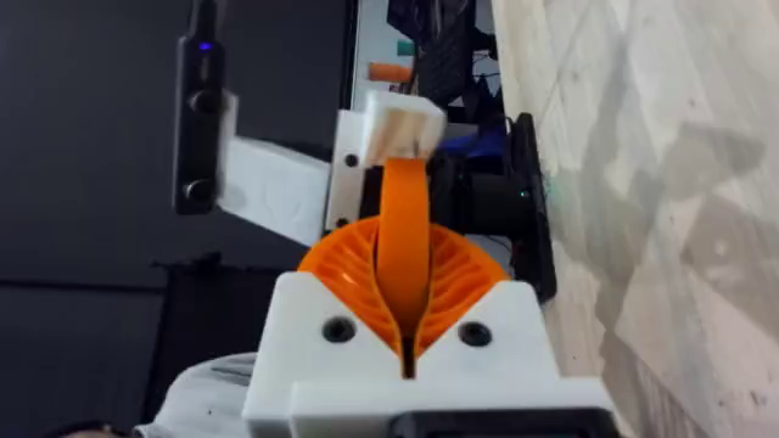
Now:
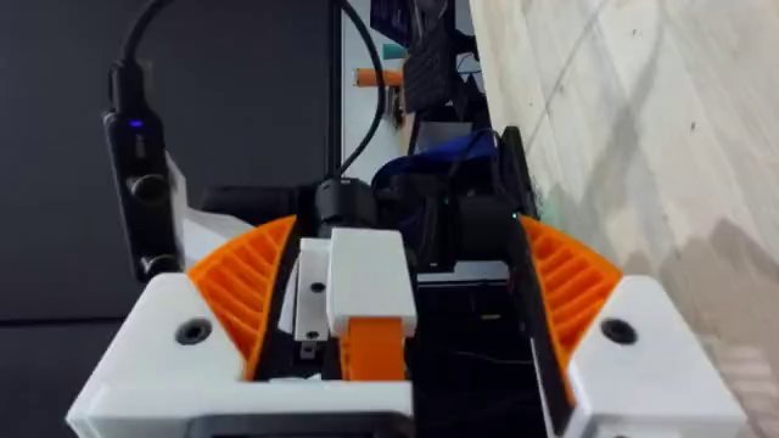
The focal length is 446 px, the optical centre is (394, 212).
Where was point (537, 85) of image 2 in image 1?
[552, 73]
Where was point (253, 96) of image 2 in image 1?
[266, 83]
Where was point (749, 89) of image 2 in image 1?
[741, 67]
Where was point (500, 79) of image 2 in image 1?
[517, 70]
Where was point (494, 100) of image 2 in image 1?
[510, 90]
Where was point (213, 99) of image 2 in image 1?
[226, 82]
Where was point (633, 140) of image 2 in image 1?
[638, 118]
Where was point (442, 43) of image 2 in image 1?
[460, 38]
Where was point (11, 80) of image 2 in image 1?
[28, 49]
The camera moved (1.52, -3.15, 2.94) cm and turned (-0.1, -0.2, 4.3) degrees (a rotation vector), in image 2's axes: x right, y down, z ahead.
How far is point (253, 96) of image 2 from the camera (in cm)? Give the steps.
Same point in image 1: (266, 83)
Lens distortion: small
Corrected for the turn = (266, 83) rotated by (0.1, 0.2, -4.3) degrees = (258, 92)
Parallax in x = 258 - 253 = 5 px, too small to triangulate
Estimated depth ≈ 252.5 cm
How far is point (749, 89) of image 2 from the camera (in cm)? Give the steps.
Same point in image 1: (741, 67)
Lens distortion: small
Corrected for the turn = (741, 67) rotated by (0.1, 0.2, -4.3) degrees = (732, 40)
Parallax in y = 40 - 89 = -49 px
Pixels from centre = 40 - 212 = -172 px
Depth = (focal length × move down - pixels from centre × move ahead) / parallax = (446 × (-3.15) - (-172) × 2.94) / (-49) = (-1404.9 - (-505.68)) / (-49) = -899.22 / (-49) = 18.4 cm
